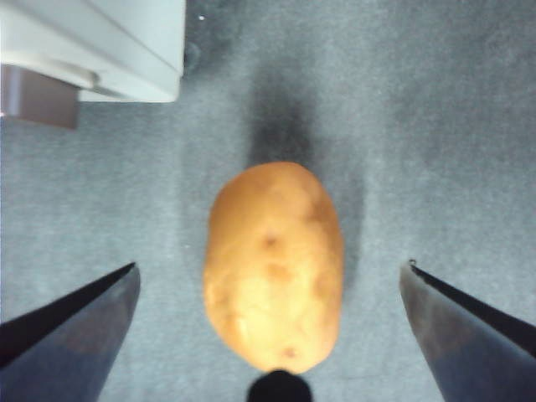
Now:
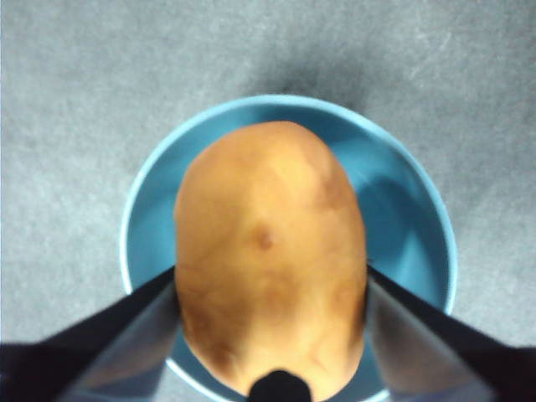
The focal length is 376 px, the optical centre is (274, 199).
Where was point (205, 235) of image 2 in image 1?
moved
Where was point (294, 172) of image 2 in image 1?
moved
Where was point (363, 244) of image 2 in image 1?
moved
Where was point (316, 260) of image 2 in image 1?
moved
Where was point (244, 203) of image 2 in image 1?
moved
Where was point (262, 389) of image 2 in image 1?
on the gripper
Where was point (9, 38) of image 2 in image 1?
out of view
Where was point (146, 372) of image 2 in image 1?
on the gripper
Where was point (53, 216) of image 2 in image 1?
out of view
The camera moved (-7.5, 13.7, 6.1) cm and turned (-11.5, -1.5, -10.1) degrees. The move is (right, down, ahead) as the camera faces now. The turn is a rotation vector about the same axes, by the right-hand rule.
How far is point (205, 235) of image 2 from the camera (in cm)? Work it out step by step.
Same point in image 1: it moved, so can't triangulate
Depth by eye ~ 9.7 cm
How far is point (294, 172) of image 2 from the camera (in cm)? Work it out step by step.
Same point in image 1: it moved, so can't triangulate
Depth by eye ~ 9.6 cm
